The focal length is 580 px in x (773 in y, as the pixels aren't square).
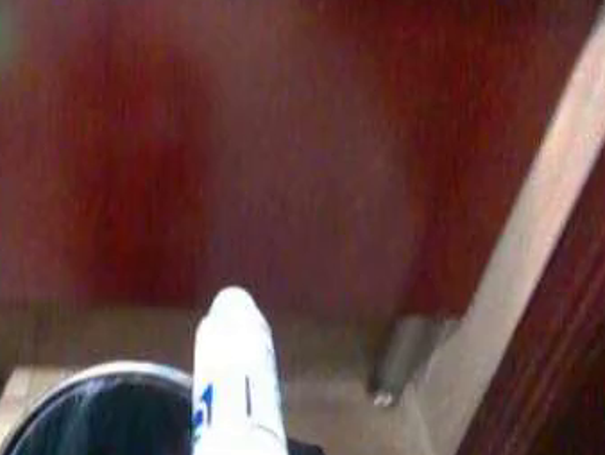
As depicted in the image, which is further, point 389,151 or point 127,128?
point 389,151

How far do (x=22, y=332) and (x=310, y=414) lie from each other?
45.3cm

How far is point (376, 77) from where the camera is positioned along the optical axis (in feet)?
1.93

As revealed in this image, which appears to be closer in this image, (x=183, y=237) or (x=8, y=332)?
(x=183, y=237)

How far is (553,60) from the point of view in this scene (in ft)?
2.03

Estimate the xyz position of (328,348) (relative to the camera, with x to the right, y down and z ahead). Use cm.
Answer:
(3.9, 15.0, 97.1)

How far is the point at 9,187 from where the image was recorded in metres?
0.56

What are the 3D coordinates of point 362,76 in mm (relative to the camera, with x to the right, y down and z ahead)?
(54, -108, 584)

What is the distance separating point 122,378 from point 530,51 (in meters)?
0.45

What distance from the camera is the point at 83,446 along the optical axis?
516 millimetres

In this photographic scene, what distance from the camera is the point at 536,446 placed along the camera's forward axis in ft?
2.24

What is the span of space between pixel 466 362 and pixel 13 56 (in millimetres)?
615

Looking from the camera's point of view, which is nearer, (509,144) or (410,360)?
(509,144)

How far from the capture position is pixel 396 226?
2.284ft

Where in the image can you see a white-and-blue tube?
[235, 403]

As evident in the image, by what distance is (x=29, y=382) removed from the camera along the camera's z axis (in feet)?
2.61

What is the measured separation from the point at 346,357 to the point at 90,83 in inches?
22.75

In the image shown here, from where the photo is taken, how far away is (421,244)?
71.8cm
